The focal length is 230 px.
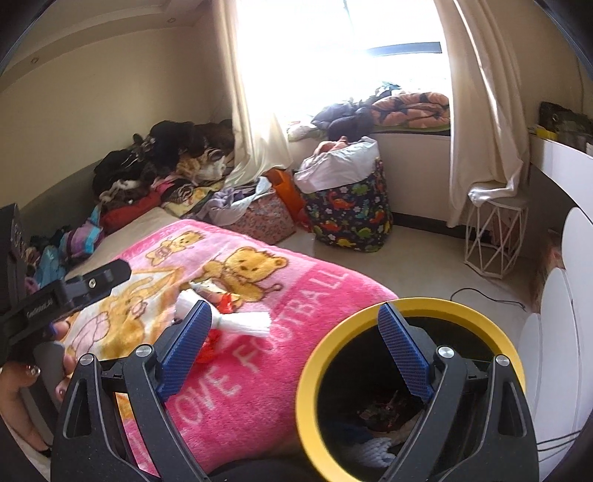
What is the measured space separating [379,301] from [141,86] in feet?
9.48

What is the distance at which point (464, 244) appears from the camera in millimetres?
1130

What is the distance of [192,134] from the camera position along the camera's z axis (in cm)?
150.3

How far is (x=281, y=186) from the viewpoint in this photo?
166.8 centimetres

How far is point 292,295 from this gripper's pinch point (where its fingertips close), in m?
0.26

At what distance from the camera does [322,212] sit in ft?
4.24

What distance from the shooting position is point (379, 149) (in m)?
1.30

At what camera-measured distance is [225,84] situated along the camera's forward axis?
5.127 ft

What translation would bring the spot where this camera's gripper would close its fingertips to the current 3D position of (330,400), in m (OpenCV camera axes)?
(0.042, 0.153, 0.095)

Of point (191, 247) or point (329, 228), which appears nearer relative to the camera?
point (191, 247)

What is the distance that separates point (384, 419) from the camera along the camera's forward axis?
0.30 m

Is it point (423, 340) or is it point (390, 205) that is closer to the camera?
point (423, 340)

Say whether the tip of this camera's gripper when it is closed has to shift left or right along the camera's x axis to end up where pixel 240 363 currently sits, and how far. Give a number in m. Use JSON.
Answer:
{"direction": "left", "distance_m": 0.076}

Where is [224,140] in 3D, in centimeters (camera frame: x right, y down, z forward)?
(-61.3, -89.2, 175.8)

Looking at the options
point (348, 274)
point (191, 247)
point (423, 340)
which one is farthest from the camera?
point (191, 247)

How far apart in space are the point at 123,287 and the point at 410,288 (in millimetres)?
1165

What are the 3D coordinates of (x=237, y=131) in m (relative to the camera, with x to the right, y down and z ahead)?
(-0.509, -0.998, 1.808)

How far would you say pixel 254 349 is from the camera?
0.30m

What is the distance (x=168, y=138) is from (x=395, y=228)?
6.124 ft

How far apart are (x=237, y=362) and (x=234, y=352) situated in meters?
0.02

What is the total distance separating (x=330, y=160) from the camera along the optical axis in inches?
43.22

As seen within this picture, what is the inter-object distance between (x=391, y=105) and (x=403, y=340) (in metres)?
1.49

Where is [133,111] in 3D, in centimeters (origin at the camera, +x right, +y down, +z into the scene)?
(-173.7, -141.6, 166.6)

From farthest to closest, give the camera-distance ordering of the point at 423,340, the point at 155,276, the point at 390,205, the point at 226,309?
the point at 390,205 → the point at 155,276 → the point at 226,309 → the point at 423,340

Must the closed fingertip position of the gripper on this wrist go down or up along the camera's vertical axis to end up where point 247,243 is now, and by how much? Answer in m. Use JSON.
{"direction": "up", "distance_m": 0.036}

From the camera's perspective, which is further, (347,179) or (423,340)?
(347,179)

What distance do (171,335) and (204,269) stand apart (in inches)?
16.91
